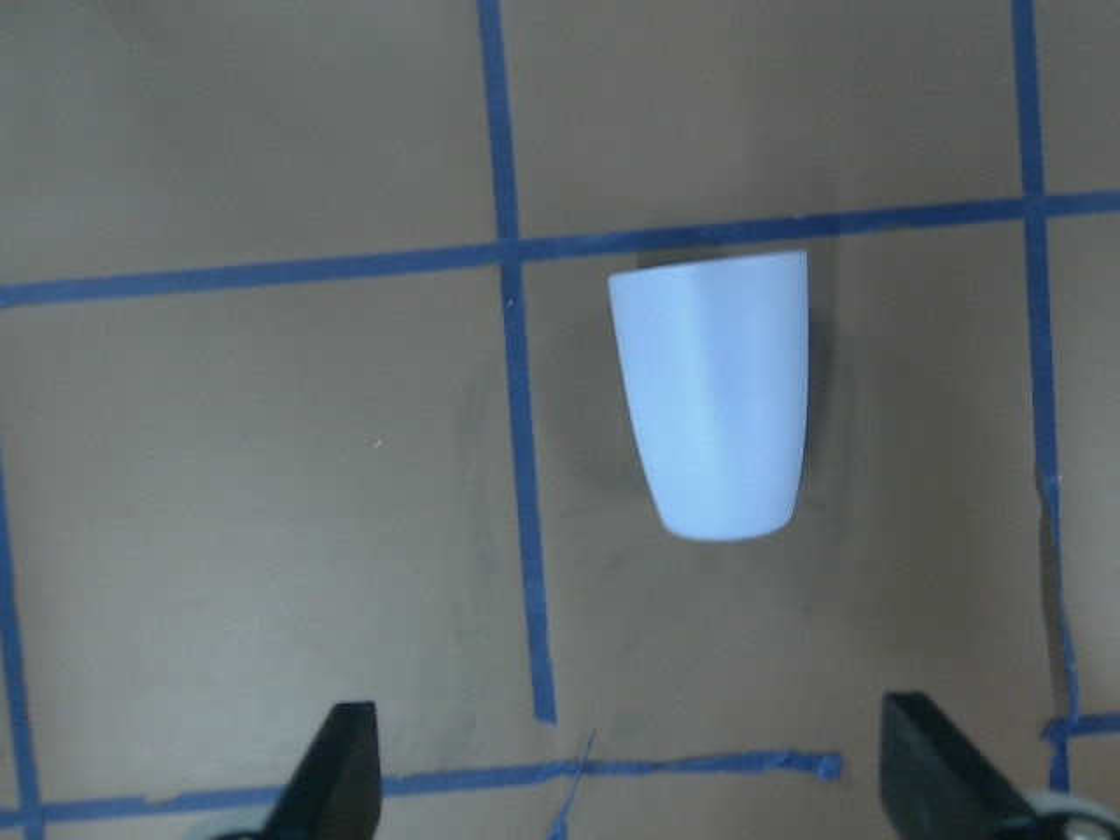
**Question:** Guess the length of the pale blue-white cup.
**Answer:** 4.2 in

**Question:** What's the camera's distance to the pale blue-white cup?
**Answer:** 11.7 in

**Question:** I'm about to grab the pale blue-white cup. How wide is it?
**Answer:** 2.7 in

